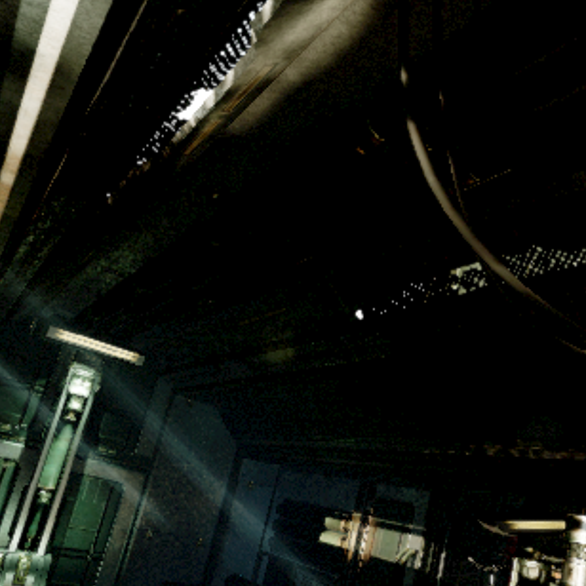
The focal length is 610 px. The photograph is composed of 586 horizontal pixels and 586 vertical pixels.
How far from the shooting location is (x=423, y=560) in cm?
851

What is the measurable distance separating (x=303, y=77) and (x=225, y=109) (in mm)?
596

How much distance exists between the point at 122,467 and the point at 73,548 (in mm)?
1665

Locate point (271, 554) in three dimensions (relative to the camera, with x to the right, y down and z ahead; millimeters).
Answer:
(-425, 5539, 12307)

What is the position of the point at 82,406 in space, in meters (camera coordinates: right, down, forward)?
(-3.66, 2.15, 11.48)

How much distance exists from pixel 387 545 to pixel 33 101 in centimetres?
821

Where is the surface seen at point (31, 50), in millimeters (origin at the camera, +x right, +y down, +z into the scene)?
(-1100, -1016, 3098)

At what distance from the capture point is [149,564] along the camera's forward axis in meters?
11.8

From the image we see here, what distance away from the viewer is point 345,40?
3.35 meters

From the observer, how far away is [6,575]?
397 inches

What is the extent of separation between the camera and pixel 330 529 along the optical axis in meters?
11.2

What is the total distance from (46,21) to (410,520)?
8.30 m

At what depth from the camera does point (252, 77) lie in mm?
3671

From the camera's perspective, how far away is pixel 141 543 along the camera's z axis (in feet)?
38.9

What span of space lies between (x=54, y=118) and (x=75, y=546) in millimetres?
9934

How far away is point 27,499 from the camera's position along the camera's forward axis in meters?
10.7

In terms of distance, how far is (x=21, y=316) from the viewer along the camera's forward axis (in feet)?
37.3
